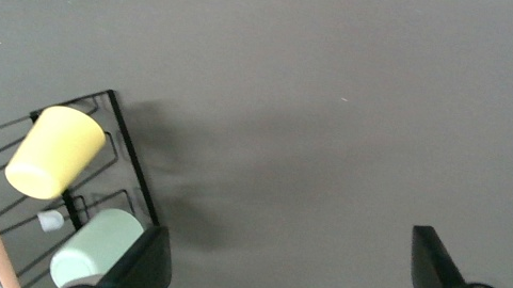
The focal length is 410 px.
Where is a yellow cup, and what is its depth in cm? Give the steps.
Location: (57, 149)
Endpoints: (28, 134), (80, 173)
Span in pixels = √((80 - 28)² + (173 - 134)²) = 65 px
Physical span ≈ 6.9 cm
Depth = focal length × physical span / span in pixels = 410 × 6.9 / 65 = 43.5 cm
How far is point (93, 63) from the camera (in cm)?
56.1
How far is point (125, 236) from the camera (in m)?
0.498
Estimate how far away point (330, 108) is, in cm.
52.5
